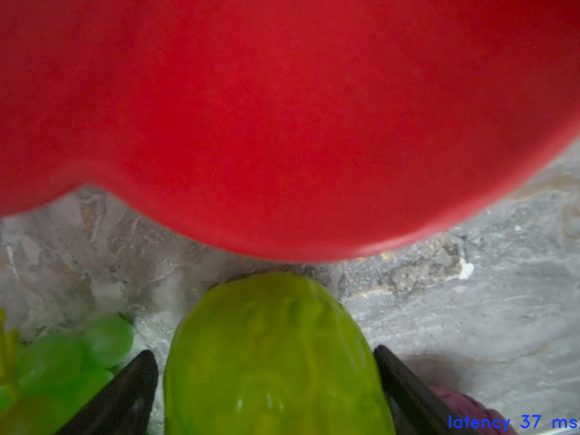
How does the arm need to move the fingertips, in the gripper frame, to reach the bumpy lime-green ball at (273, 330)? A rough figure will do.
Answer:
Estimate: 0 centimetres right, 3 centimetres up and 1 centimetre back.
